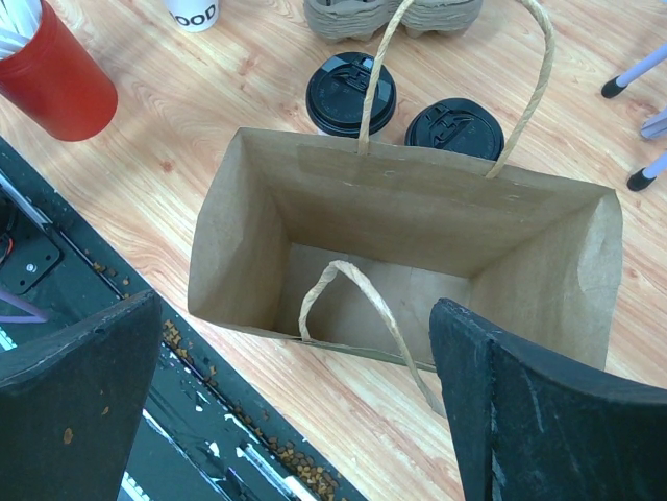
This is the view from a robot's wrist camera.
**How far away does the bag at (x=484, y=234) sit from the point where this was shot in centimetres?**
34.1 centimetres.

**how far left-right is the bag at (x=484, y=234) relative to the hand
(in centimetres)**
13.7 centimetres right.

